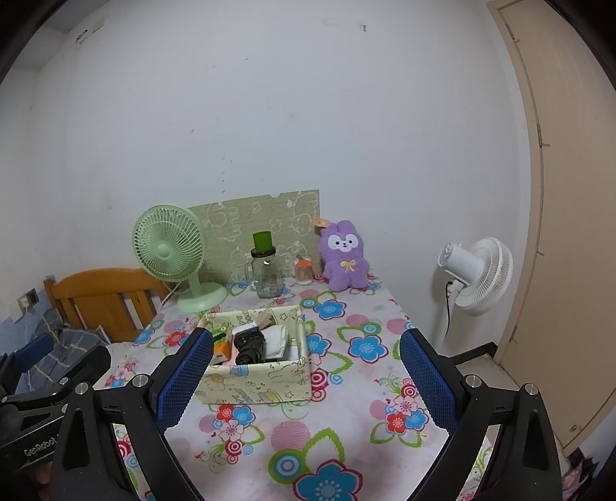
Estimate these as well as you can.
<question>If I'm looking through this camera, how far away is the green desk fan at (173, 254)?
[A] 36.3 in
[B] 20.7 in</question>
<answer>B</answer>
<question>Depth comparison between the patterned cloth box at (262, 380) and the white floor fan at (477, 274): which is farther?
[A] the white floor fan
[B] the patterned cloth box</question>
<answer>A</answer>
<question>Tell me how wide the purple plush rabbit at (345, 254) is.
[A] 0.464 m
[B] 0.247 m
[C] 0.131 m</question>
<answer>C</answer>
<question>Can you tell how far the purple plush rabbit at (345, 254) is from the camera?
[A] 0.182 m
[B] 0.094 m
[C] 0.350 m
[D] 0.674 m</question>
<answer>D</answer>
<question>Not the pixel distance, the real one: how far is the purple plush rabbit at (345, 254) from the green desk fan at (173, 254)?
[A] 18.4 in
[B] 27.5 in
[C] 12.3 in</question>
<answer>A</answer>
